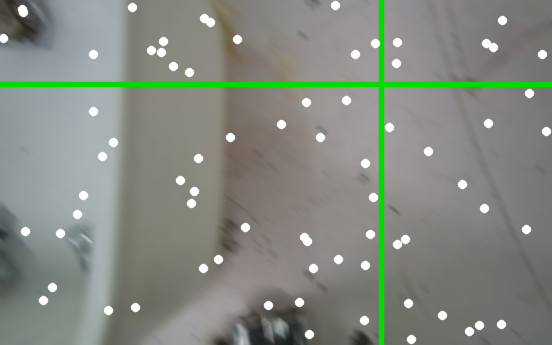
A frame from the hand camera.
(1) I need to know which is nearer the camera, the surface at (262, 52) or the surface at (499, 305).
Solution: The surface at (499, 305).
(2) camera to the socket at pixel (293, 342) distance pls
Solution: Looks like 0.098 metres.
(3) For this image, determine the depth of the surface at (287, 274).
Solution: 0.113 metres from the camera.
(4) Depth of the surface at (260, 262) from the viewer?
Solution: Maybe 0.117 metres.
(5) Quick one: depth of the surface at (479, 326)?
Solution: Approximately 0.087 metres.
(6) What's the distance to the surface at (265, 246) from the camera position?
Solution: Somewhere near 0.117 metres.
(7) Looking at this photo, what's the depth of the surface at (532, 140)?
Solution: I'd say 0.087 metres.
